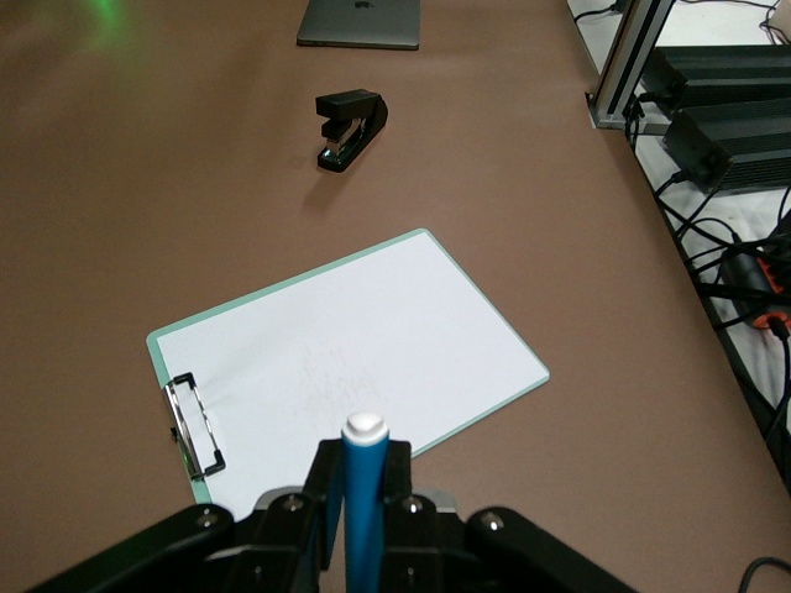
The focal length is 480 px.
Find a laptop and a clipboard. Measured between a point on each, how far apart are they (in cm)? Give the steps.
Laptop: at (339, 24), depth: about 84.8 cm
Clipboard: at (386, 330), depth: about 45.8 cm
Difference in the image plane: about 52.9 cm
Depth difference = 84.8 - 45.8 = 39.0 cm
Total distance = sqrt(difference in the image plane^2 + depth difference^2) = sqrt(52.9^2 + 39.0^2) = 65.7 cm
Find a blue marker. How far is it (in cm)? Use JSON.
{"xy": [366, 433], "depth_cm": 14.6}
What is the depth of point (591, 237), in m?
0.55
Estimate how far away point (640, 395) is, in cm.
42.9
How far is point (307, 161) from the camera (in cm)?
61.8
